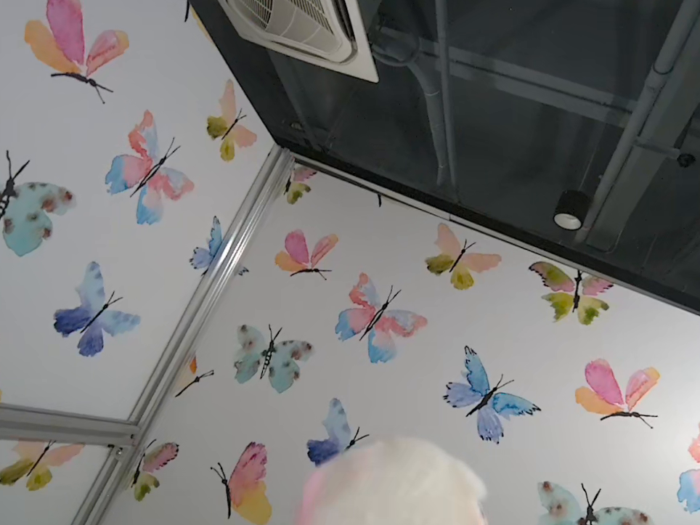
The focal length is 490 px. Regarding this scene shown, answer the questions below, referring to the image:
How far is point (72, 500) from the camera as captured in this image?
0.808m

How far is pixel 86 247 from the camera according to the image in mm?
693

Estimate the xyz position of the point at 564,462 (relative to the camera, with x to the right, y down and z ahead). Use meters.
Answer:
(0.320, 0.278, 0.683)

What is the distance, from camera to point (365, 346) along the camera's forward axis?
819 millimetres

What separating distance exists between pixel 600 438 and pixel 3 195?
82.5 cm

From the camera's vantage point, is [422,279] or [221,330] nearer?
[422,279]

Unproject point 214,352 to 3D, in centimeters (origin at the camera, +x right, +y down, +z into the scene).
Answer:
(-24.0, 15.6, 88.4)

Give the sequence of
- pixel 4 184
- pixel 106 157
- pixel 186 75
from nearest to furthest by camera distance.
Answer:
1. pixel 4 184
2. pixel 106 157
3. pixel 186 75

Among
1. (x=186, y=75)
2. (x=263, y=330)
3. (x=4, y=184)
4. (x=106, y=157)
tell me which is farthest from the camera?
(x=263, y=330)

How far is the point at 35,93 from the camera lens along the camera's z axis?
576 mm

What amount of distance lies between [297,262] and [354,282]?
116 millimetres

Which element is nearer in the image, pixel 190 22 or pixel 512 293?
pixel 190 22

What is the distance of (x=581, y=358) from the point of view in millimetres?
726

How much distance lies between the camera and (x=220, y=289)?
91.1cm

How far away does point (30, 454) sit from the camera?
0.712 metres

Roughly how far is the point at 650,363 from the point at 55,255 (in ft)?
2.774

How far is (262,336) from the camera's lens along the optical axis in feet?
2.859

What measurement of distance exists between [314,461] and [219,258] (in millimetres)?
382

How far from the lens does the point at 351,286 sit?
86.0 cm

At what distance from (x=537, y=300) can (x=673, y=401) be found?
23.6 centimetres

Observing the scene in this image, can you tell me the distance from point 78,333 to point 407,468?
2.526 feet

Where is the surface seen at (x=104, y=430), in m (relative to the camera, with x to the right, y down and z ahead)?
(-0.398, 0.259, 0.799)
